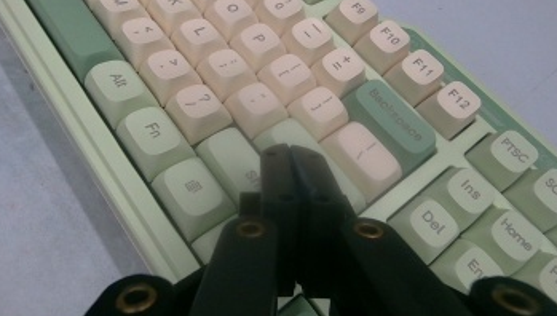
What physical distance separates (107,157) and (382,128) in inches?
3.71

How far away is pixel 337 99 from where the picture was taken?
131 mm

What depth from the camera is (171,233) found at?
10.1 cm

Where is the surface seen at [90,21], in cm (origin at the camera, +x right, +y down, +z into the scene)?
(-7.1, -5.1, 12.7)

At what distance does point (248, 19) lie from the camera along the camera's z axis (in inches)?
5.60

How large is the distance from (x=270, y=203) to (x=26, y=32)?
12.0 cm

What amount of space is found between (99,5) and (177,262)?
10.3 centimetres

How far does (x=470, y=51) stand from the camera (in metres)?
0.225

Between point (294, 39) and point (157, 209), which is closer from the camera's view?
point (157, 209)

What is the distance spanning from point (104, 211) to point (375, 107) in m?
0.105

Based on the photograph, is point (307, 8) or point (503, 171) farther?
point (307, 8)

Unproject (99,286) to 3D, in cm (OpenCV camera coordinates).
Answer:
(-5.8, 4.2, 10.8)

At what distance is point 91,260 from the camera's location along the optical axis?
0.111 metres

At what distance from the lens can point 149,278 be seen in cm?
6.2

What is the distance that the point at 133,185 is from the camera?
105 mm

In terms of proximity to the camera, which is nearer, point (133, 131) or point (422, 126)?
point (133, 131)

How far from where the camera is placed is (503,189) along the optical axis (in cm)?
13.1
